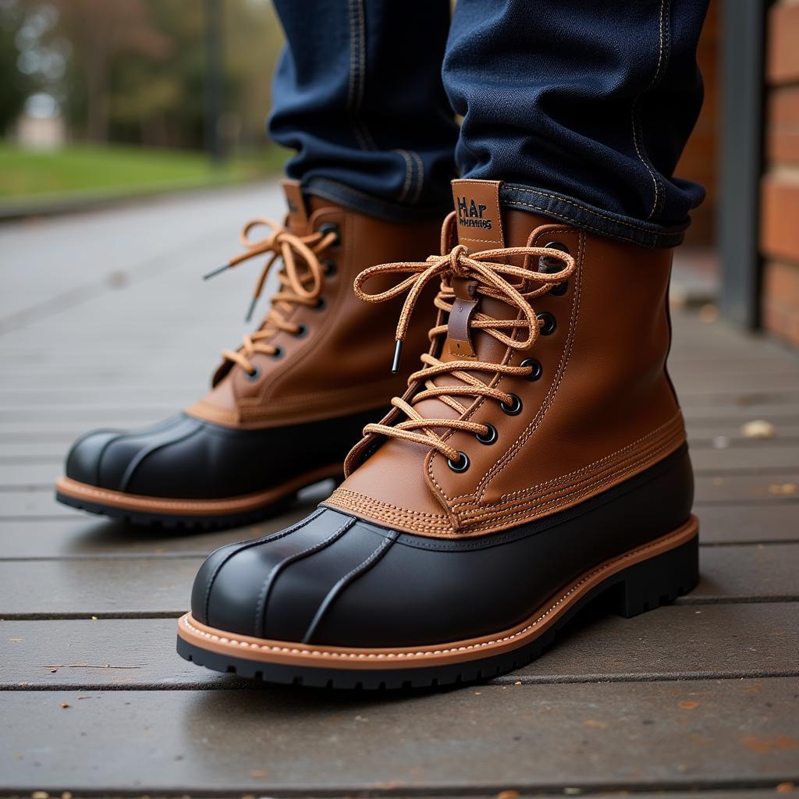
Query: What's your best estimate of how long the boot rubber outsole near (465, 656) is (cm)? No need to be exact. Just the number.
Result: 27
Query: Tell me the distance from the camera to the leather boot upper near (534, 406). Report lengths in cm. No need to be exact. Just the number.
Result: 90
